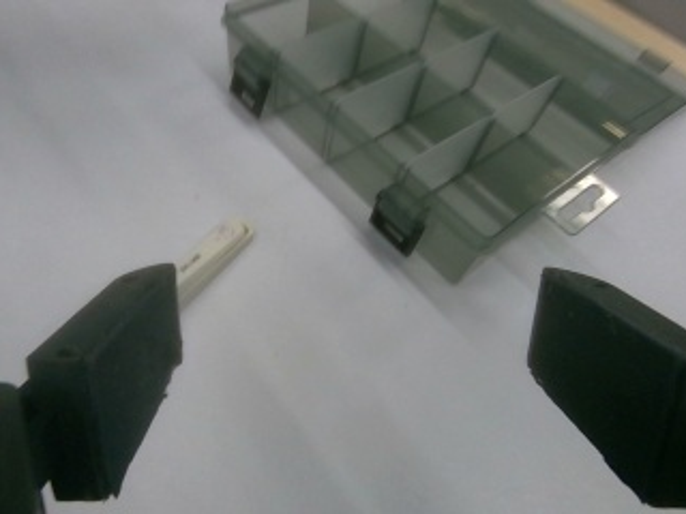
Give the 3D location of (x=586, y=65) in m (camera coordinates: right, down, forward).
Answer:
(0.175, -0.138, 0.346)

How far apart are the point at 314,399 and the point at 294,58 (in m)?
0.178

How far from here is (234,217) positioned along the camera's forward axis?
226 millimetres

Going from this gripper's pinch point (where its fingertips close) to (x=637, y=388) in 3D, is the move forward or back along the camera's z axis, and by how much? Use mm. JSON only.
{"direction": "back", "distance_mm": 39}

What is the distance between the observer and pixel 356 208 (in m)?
0.244

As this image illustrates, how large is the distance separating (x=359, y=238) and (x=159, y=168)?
0.110m

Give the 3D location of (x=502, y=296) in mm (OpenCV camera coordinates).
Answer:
(77, 19, 231)

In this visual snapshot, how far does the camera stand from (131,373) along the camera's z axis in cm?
7.2

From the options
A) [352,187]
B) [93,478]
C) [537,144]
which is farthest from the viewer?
[537,144]

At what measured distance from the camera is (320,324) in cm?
20.6

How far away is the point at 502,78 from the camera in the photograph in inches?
11.85

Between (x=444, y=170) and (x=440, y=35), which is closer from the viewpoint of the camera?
(x=444, y=170)

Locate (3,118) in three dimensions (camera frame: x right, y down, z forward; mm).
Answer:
(-183, -75, 238)

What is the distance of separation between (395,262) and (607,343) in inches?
5.98

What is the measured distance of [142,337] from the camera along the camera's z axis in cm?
7.6

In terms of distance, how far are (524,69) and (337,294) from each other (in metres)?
0.194

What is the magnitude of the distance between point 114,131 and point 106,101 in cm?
2.6

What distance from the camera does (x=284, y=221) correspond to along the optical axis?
0.232 meters

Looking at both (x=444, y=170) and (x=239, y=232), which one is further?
(x=444, y=170)

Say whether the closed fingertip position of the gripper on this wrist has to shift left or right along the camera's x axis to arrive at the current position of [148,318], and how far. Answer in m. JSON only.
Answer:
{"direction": "left", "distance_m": 0.035}

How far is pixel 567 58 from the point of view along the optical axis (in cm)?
34.8

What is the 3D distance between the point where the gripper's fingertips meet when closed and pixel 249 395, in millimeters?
94

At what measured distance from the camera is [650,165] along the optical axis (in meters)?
0.303

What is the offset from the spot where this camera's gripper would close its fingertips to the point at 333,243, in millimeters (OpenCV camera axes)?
(-6, -13, 117)

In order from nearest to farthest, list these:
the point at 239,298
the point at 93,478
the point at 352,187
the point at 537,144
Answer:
the point at 93,478
the point at 239,298
the point at 352,187
the point at 537,144

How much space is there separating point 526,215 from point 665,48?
0.337 metres

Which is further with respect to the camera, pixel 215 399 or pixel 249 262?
pixel 249 262
